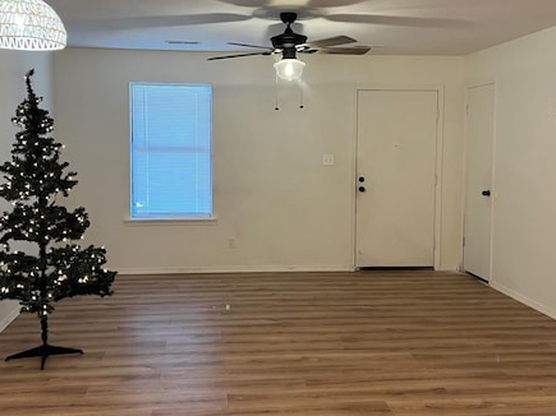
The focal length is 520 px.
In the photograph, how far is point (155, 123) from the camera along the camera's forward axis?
5.68 m

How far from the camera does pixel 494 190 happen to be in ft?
17.7

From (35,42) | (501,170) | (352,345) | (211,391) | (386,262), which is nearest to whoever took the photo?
(35,42)

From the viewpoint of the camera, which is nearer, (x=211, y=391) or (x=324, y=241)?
(x=211, y=391)

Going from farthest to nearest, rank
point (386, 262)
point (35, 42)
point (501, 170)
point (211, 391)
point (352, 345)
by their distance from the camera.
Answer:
point (386, 262) > point (501, 170) > point (352, 345) > point (211, 391) > point (35, 42)

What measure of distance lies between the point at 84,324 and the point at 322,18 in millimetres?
3119

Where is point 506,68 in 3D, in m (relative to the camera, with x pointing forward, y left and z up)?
(5.12, -2.25, 1.38)

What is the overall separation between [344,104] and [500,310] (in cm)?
269

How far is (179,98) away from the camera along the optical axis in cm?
570

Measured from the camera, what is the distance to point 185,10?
149 inches

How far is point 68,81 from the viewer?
5440 millimetres

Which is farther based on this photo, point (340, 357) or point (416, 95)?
point (416, 95)

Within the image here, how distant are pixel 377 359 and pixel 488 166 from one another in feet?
9.29

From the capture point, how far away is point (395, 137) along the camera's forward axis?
6017 mm

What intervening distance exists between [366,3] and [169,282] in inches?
134

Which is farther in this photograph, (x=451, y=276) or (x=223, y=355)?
(x=451, y=276)

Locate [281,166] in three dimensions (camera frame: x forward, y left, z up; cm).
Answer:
(592, -4, 48)

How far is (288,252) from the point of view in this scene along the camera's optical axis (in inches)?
238

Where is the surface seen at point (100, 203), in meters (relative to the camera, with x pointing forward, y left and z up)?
(5.66, 1.96, 0.05)

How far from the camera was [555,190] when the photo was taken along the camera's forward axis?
14.6ft

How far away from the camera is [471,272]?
235 inches

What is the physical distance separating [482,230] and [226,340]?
3.21 meters

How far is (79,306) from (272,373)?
2.19 meters
